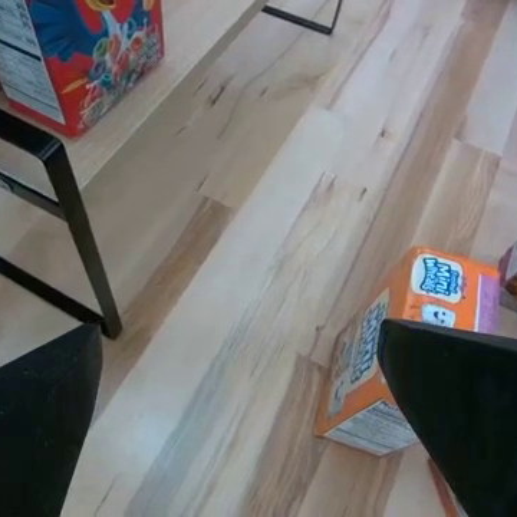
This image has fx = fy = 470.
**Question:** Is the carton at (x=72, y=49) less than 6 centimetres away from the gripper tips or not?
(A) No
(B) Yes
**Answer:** A

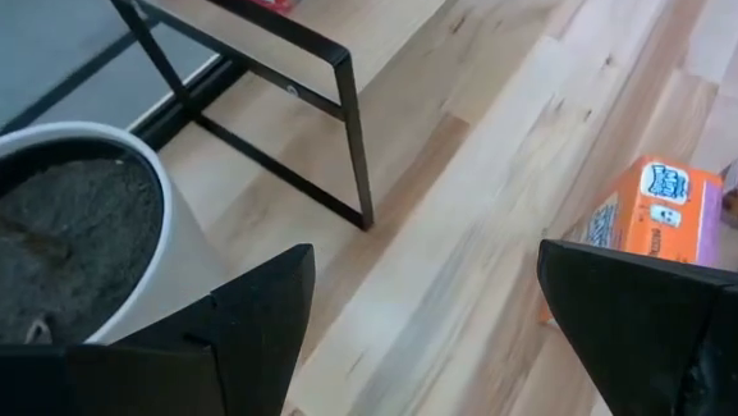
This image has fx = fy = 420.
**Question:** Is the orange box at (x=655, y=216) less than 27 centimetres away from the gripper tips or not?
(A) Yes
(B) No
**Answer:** A

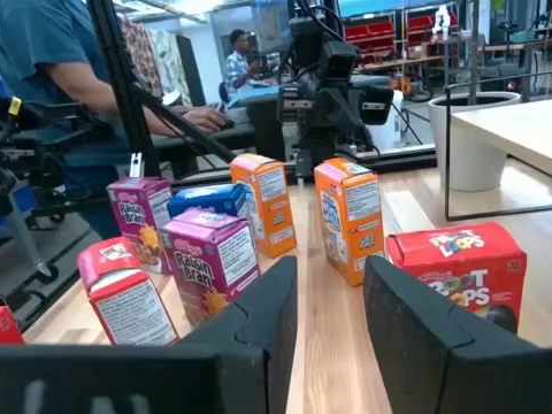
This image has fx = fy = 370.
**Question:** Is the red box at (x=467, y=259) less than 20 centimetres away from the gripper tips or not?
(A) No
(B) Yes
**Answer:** B

